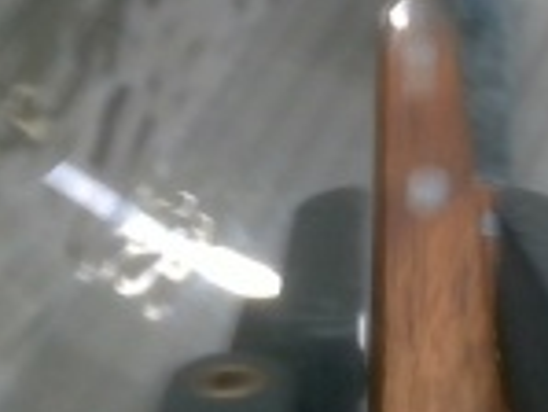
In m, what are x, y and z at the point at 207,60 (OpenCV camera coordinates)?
(-0.016, -0.038, 0.209)

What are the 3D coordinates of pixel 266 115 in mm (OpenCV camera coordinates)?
(-1, -23, 202)

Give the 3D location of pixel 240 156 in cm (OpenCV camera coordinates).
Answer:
(-0.8, -1.2, 19.9)

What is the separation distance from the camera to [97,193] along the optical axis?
19.9 cm

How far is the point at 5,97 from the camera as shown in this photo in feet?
0.64

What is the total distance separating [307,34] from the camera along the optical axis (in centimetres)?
21.0

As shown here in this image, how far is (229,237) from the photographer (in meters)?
0.19

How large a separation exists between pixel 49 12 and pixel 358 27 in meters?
0.08

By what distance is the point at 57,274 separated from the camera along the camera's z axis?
19.3 centimetres

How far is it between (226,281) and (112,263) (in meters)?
0.03

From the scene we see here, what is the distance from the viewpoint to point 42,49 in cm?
19.8

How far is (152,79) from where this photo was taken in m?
0.21

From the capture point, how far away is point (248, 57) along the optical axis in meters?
0.21

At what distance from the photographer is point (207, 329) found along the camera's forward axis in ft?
0.60

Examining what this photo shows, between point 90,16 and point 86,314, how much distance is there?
0.245 ft
